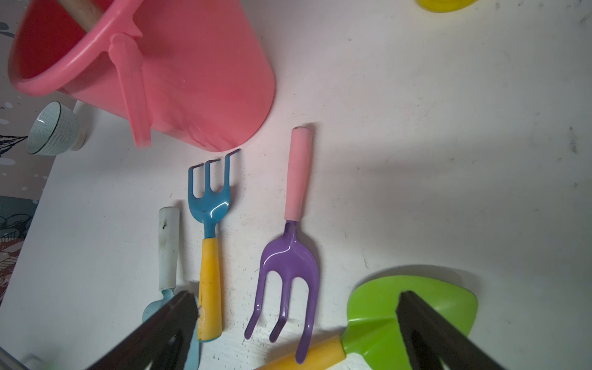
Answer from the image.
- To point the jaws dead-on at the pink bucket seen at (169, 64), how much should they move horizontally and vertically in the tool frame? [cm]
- Left 10.1 centimetres, up 9.2 centimetres
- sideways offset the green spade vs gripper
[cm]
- Right 6.6 centimetres
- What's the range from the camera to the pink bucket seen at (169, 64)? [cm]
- 16.2 centimetres
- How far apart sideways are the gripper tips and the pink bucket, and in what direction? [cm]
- Left 10.1 centimetres
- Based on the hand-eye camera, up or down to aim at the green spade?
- Down
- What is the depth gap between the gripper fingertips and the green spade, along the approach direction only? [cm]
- 4.4 centimetres
